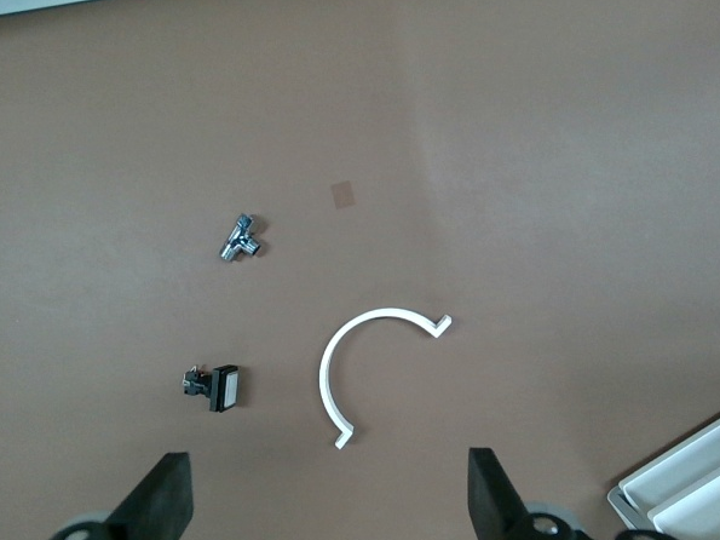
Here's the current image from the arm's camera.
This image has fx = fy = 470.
**Give the depth of the point at (403, 80) relative to the camera. Measure in m.**
0.557 meters from the camera.

**Give the depth of the point at (622, 79) relative to the camera. Measure in m.**
0.539 meters from the camera.

**Give the depth of the point at (91, 41) relative to the camera. Measure in m.**
0.586 meters from the camera.

**Give the depth of the point at (318, 128) relative to the camera. Measure in m.**
0.564 meters from the camera.

**Give the depth of the point at (257, 372) relative to the camera. Measure in m.**
0.565 meters from the camera.

